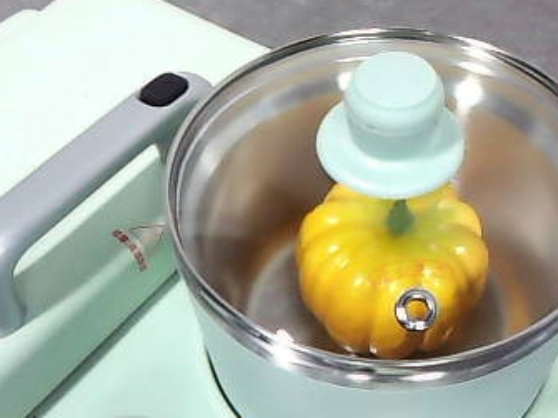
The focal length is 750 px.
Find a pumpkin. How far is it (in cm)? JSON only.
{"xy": [375, 257], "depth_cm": 29.5}
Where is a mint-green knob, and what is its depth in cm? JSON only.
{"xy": [390, 140], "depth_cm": 23.5}
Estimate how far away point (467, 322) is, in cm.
30.7
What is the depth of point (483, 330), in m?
0.304
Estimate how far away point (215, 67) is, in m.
0.388
